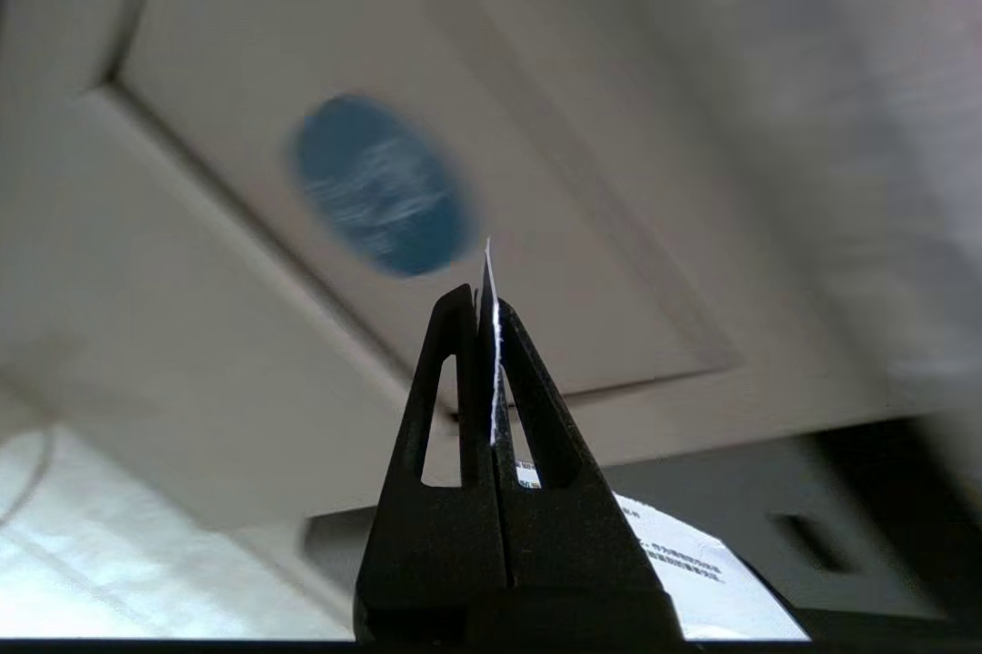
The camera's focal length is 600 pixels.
Query: Estimate the blue sticker's real width, not how big it looks in the image. Give it in millimetres.
Result: 98 millimeters.
Query: Let me know the depth of the blue sticker. Give it in millimetres.
Result: 288 millimeters.
